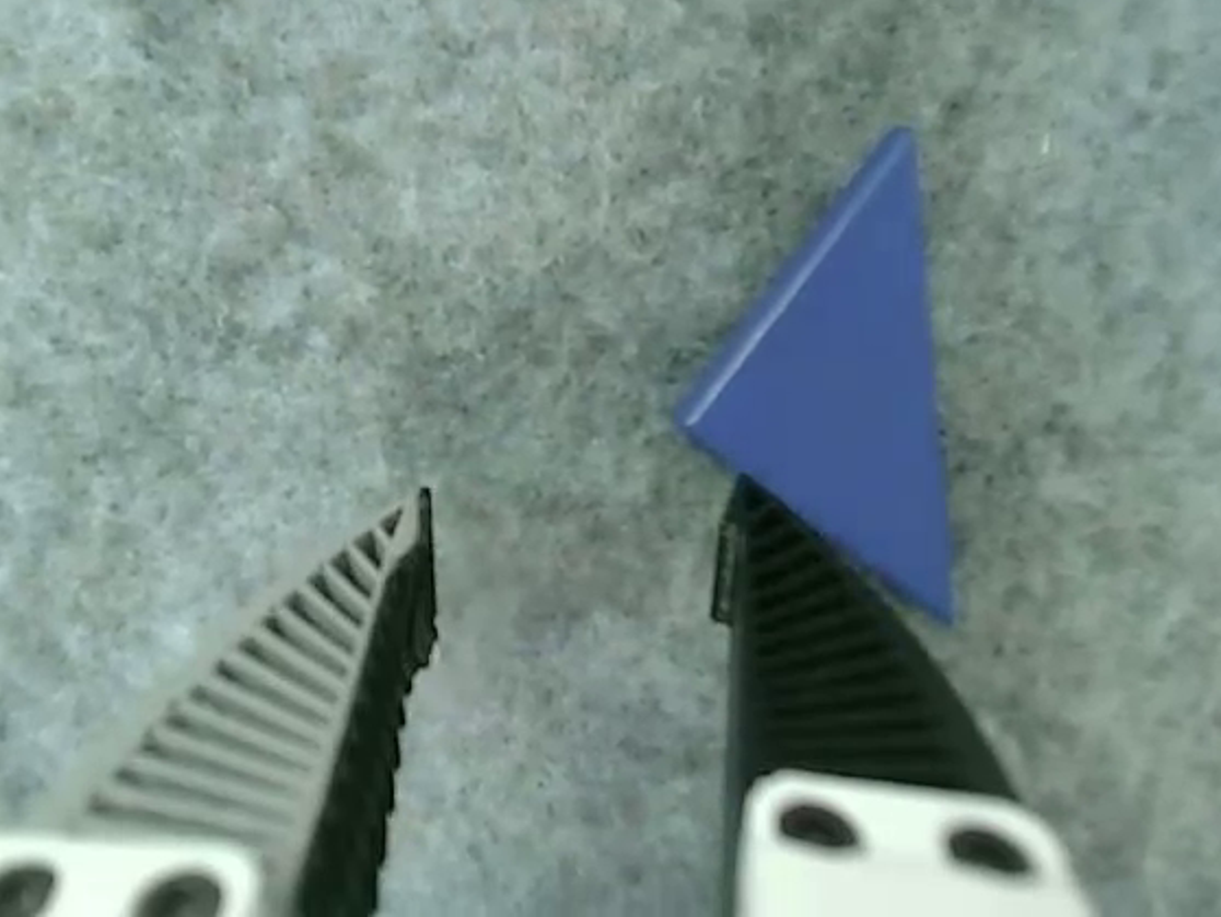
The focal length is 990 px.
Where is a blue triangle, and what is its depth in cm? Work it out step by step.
Location: (817, 397)
Edges: (688, 395), (932, 374)
Size in the image = √((932 - 688)² + (395 - 374)²) = 245 px
Physical size ≈ 3.2 cm
Distance from the camera = focal length · physical size / size in the image = 990 · 3.2 / 245 = 12.9 cm
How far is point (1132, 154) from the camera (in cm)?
14.0
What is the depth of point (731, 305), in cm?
13.8
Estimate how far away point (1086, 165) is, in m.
0.140
